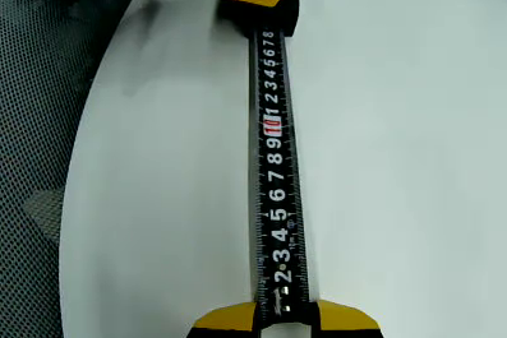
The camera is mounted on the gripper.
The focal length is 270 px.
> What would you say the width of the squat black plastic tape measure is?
2.3 cm
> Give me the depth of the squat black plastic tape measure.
10.8 cm
